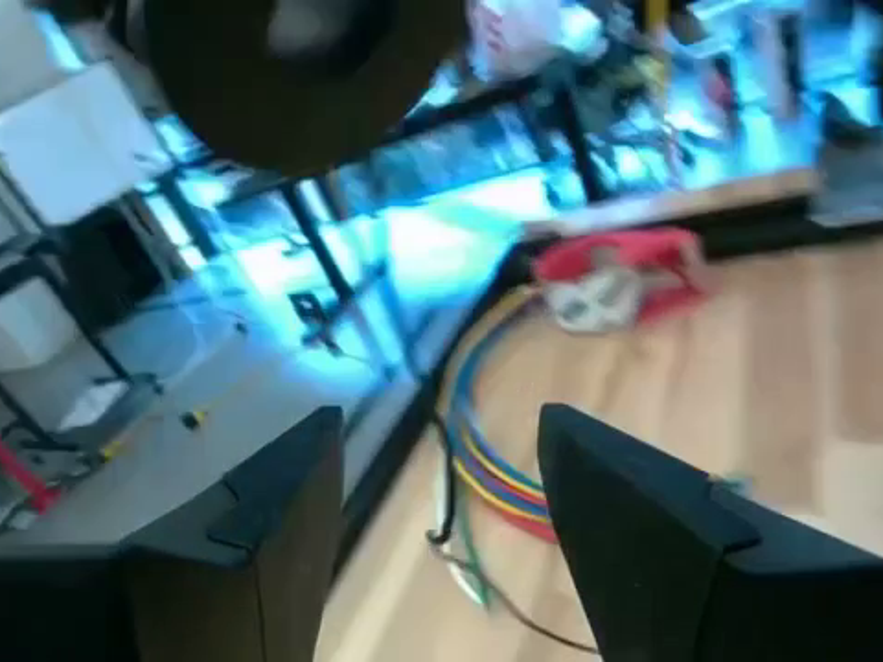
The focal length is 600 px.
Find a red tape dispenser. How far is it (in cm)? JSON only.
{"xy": [620, 276], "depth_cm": 49.5}
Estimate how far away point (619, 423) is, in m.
0.42
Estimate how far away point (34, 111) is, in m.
3.77
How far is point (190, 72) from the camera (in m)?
0.09
